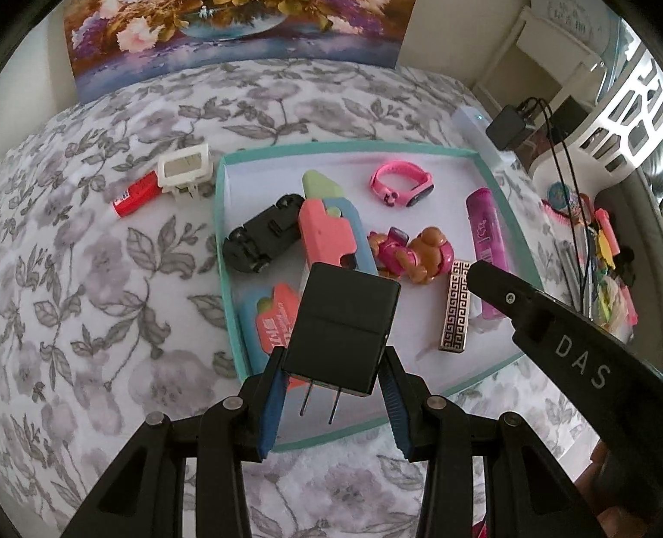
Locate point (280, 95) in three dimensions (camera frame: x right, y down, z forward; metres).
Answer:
(-0.066, -0.227, 0.286)

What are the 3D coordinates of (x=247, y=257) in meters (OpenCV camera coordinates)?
(-0.058, -0.009, 0.177)

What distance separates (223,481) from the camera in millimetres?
42

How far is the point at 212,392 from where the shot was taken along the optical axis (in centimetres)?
16.3

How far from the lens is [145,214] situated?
200mm

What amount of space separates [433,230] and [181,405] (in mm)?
232

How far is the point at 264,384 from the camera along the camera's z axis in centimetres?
8.4

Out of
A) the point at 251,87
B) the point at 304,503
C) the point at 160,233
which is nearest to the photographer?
the point at 304,503

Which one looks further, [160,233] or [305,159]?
[305,159]

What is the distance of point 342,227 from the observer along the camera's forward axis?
170 millimetres

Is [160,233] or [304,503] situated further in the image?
[160,233]

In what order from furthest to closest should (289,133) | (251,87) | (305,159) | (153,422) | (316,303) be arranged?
(251,87)
(289,133)
(305,159)
(316,303)
(153,422)

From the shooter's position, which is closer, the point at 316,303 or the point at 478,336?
the point at 316,303

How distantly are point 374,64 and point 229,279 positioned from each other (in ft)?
1.456

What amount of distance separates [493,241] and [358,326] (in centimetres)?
9.4

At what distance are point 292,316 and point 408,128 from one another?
28.6 cm

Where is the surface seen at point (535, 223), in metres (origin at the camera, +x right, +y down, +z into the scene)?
(0.295, -0.072, 0.297)

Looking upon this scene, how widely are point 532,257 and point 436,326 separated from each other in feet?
0.479

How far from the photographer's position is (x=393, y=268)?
19.0 centimetres

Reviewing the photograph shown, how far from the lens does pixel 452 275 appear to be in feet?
0.694

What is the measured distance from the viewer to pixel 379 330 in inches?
4.09

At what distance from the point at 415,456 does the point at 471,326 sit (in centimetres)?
18.8

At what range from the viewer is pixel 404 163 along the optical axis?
25.1 cm
